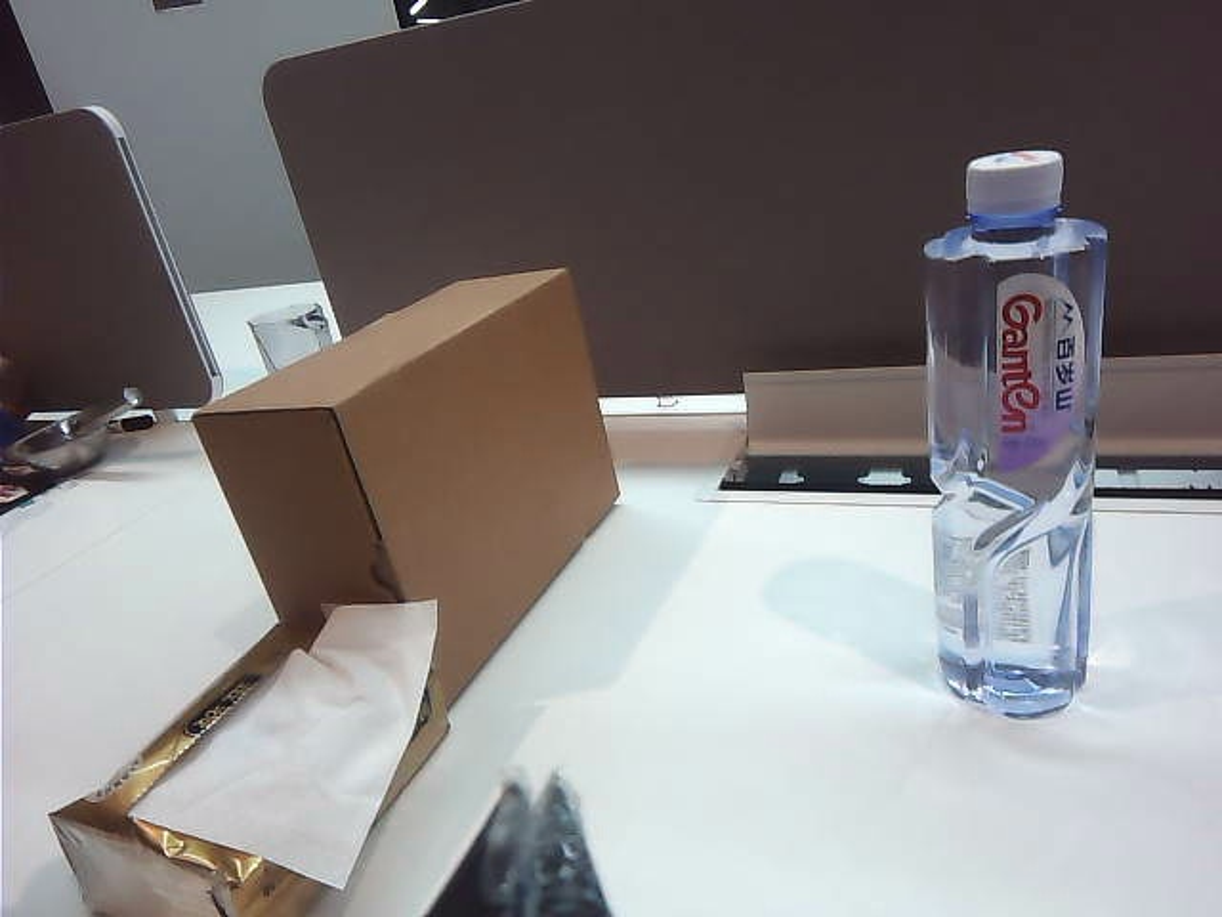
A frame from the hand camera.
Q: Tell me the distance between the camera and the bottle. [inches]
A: Approx. 12.9 inches.
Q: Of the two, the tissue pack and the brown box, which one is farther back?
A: The brown box.
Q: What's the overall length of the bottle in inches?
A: Approx. 9.3 inches.
